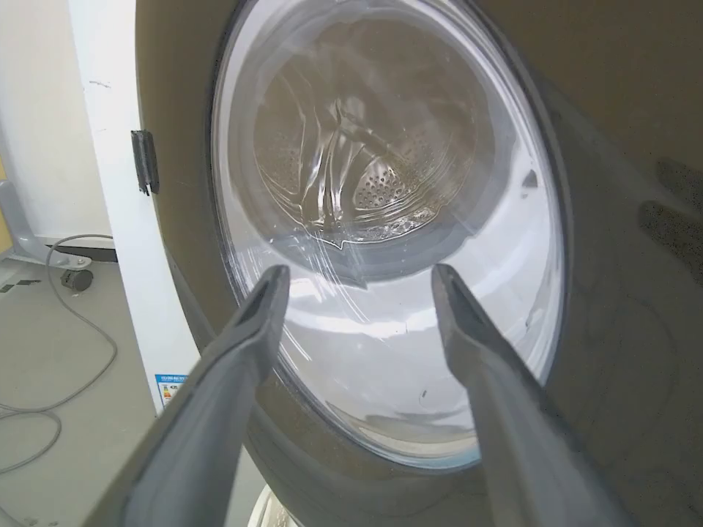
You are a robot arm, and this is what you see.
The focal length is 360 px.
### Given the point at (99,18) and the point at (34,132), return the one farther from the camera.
The point at (34,132).

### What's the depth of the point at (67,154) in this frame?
0.878 m.

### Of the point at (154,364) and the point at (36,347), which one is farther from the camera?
The point at (36,347).

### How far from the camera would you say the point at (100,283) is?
0.953 m.

